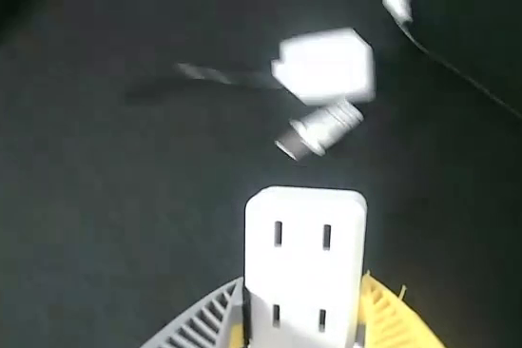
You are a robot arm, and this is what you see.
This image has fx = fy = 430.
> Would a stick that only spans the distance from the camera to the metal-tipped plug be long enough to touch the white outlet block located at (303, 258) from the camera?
Yes.
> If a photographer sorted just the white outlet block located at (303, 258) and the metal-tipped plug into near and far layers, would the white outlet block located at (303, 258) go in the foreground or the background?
The foreground.
